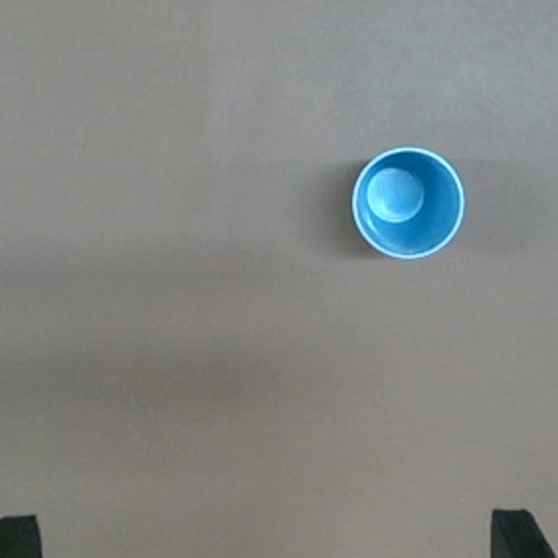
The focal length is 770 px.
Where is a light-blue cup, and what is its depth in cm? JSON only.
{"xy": [406, 194], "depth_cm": 62.0}
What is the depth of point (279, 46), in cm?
63.5
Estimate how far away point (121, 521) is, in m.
0.70
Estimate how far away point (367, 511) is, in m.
0.69
